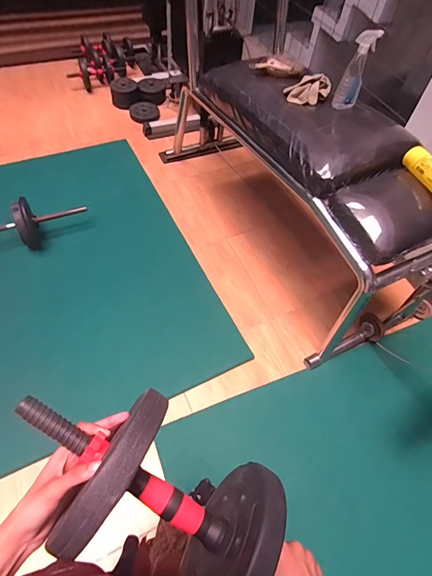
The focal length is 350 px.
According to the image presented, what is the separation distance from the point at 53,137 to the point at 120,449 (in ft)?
7.382

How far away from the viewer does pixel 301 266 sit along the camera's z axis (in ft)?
5.501

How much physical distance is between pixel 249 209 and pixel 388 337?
934mm

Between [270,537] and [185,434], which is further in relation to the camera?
[185,434]

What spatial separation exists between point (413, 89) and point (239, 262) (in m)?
1.673

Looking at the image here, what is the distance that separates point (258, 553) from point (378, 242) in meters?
0.893

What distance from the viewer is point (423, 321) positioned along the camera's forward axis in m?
1.473

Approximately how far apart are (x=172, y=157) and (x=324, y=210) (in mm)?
1216

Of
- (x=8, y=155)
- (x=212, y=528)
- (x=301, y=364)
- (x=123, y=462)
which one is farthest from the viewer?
(x=8, y=155)

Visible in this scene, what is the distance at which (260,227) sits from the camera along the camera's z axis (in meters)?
1.828

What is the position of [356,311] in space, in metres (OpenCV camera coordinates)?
(0.459, 0.077, 1.137)

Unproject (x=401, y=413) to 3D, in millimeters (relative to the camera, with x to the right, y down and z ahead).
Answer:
(691, 469, 1299)

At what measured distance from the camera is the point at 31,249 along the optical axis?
1603mm

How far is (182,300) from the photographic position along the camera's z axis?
1561mm

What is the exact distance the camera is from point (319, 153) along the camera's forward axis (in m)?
1.117

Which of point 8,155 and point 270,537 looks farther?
point 8,155

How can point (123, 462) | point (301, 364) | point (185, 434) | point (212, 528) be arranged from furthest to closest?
point (301, 364), point (185, 434), point (212, 528), point (123, 462)

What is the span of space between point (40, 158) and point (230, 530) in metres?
2.094

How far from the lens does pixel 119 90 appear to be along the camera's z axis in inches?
91.44

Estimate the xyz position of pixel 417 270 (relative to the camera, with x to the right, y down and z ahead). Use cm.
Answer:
(62.3, -5.5, 107.4)

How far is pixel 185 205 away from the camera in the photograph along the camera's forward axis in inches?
73.59

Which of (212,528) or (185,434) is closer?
(212,528)

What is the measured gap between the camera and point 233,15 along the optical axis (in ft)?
5.241
